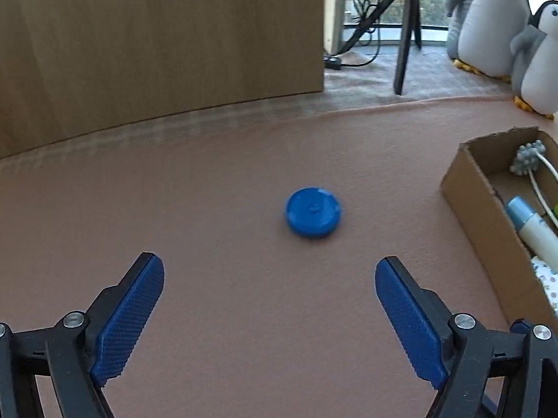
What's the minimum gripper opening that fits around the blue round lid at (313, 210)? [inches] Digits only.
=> 1.9
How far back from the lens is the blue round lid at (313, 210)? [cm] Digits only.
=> 26.7
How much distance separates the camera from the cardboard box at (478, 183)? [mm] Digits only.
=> 223
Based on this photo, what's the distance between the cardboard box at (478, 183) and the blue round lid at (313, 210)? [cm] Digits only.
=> 15.3
